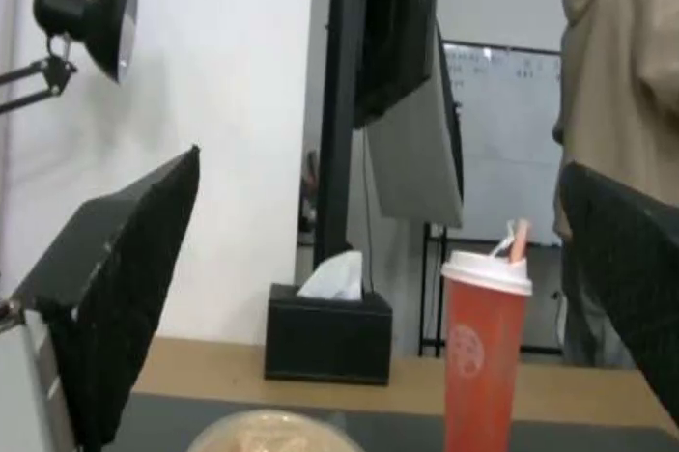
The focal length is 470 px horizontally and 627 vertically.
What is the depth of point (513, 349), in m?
0.443
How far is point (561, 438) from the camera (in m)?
0.614
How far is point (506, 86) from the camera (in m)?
2.777
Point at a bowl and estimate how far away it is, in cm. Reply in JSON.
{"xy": [276, 447], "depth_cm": 41.8}
